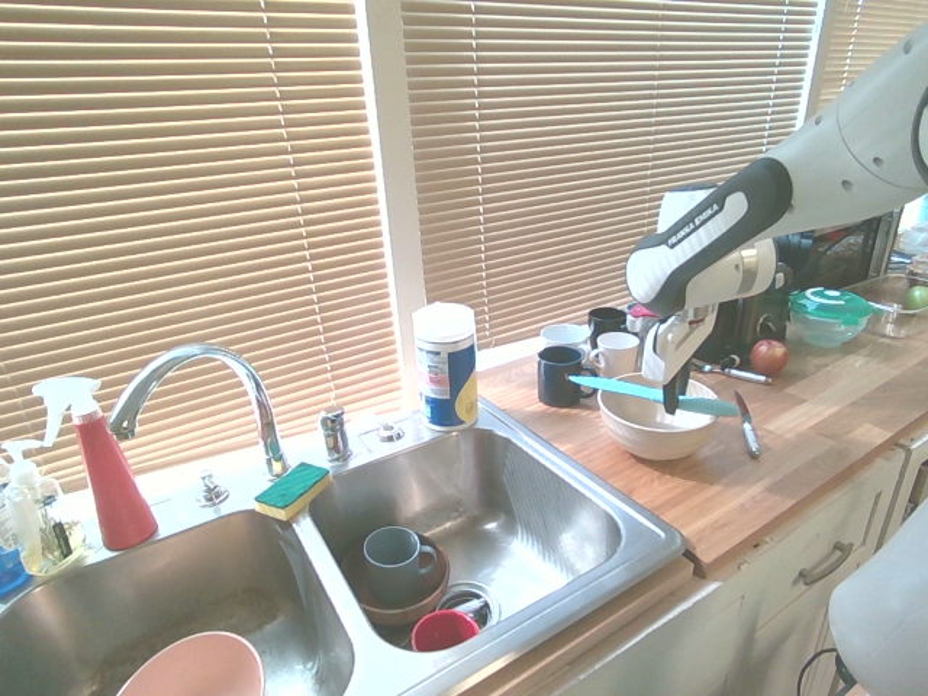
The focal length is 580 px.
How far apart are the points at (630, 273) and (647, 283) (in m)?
0.03
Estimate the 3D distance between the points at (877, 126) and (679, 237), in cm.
20.7
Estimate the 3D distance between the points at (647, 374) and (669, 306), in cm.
16.1
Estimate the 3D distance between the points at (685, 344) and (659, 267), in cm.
21.7
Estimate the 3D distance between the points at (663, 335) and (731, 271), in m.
0.14
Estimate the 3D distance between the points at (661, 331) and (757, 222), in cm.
27.2
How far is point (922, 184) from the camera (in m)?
0.44
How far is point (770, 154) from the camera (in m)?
0.52
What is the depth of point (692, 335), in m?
0.84
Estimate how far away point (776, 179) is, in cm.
50.2
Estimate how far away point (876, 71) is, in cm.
42.8
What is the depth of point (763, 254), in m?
0.67
